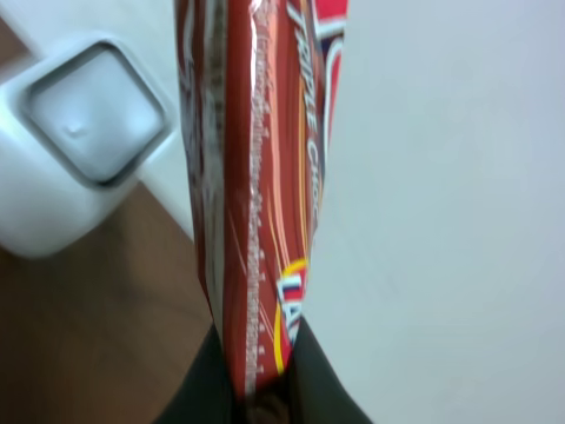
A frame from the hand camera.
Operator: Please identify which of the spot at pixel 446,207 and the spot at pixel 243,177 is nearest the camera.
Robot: The spot at pixel 243,177 is the nearer one.
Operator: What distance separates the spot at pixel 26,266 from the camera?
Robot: The depth is 9.0 inches.
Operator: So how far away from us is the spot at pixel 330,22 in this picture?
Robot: Approximately 2.9 inches.
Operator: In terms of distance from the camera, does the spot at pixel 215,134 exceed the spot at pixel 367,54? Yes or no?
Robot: no
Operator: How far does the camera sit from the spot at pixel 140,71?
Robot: Maybe 10.8 inches.
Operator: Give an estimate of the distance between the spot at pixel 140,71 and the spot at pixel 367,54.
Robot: It's about 6.4 inches.
